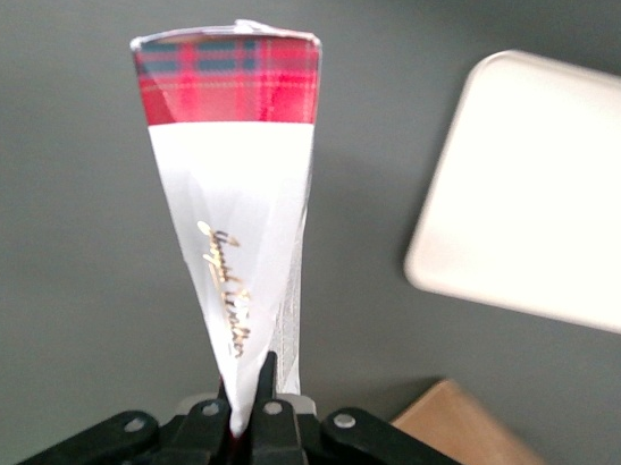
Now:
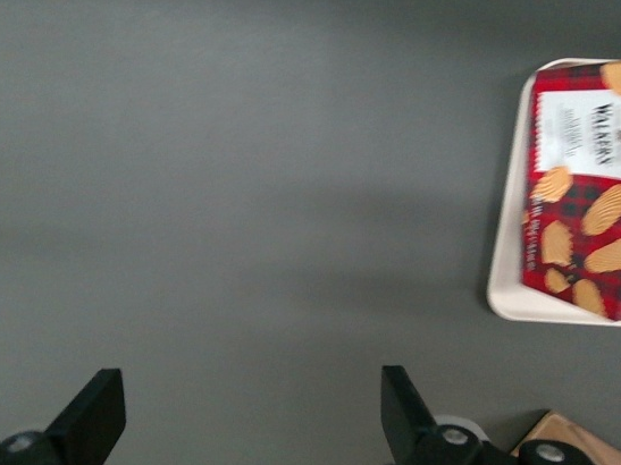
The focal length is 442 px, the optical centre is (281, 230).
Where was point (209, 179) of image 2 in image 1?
hidden
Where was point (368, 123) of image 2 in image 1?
[323, 76]
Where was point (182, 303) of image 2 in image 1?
[111, 226]
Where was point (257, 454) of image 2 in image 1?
[165, 388]
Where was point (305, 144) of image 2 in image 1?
hidden
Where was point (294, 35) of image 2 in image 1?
out of view
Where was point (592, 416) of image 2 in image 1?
[476, 387]
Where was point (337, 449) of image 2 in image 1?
hidden
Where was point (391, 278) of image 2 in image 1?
[320, 233]
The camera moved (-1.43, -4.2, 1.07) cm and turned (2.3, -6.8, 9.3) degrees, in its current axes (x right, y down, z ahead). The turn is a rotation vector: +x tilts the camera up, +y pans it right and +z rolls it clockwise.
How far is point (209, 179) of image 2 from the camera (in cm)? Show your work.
Match in image 1: hidden, so can't triangulate
Depth by eye ~ 46.6 cm
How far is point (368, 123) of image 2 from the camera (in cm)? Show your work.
Match in image 1: (323, 76)
Lens distortion: small
Without the rotation = (323, 76) rotated by (-2.3, 6.8, -9.3) degrees = (351, 84)
Disparity in y = 84 - 123 = -39 px
Pixels from centre = 84 - 230 = -146 px
Depth = (focal length * move down - pixels from centre * move ahead) / disparity = (442 * (-4.2) - (-146) * 1.07) / (-39) = (-1856.4 - (-156.22)) / (-39) = -1700.18 / (-39) = 43.6 cm
